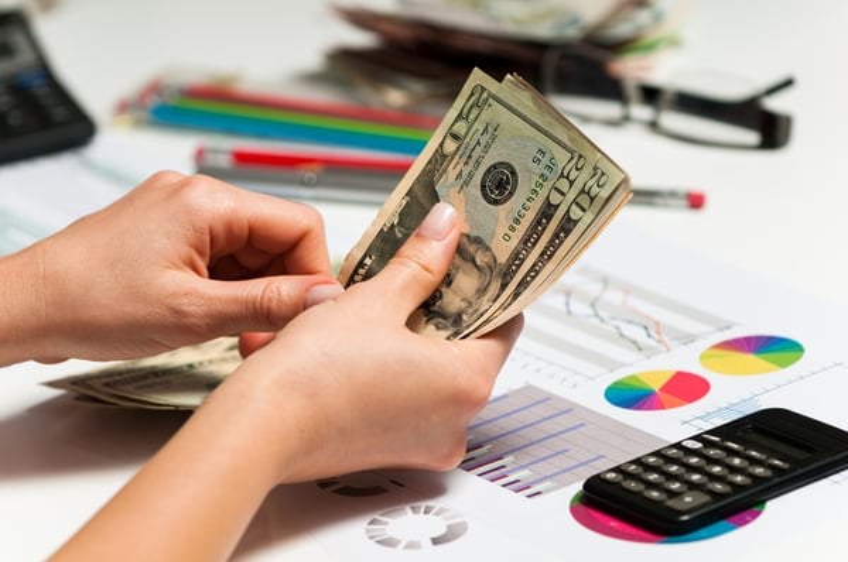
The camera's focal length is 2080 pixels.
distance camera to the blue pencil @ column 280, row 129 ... 116.4 cm
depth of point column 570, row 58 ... 120.5 cm
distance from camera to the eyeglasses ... 116.9 cm
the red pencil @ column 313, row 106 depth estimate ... 117.7 cm
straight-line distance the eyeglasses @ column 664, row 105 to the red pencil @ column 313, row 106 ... 19.8 cm
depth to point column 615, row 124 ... 117.9 cm
